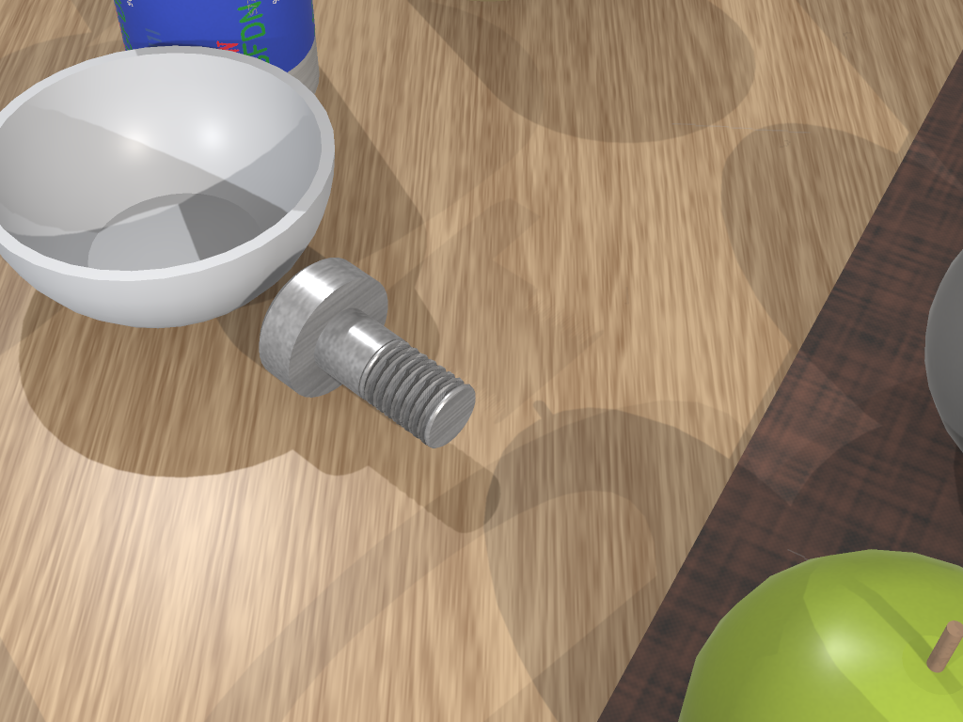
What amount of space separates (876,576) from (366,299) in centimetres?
13.1

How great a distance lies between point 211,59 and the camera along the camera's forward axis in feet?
1.056

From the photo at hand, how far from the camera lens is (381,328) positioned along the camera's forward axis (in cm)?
28.0

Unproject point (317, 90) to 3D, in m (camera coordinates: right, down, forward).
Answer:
(-0.047, -0.077, 0.369)

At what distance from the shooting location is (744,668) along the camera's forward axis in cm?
19.5

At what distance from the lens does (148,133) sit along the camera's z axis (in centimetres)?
33.1

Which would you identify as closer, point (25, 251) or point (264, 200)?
point (25, 251)

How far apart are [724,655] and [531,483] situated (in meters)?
0.086

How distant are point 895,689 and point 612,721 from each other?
7.2 cm

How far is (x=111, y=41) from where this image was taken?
383 millimetres

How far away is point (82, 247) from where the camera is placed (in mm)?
319

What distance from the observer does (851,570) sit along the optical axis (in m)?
0.201

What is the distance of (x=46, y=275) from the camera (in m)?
0.274

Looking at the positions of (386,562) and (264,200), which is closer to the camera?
(386,562)

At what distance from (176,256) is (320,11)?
113 millimetres

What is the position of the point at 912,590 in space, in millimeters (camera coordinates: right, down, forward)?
(64, 34, 195)

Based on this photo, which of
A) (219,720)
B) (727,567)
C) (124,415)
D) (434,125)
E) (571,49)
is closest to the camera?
(219,720)

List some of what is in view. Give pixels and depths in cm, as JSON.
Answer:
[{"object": "bolt", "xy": [358, 352], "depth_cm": 27.5}]
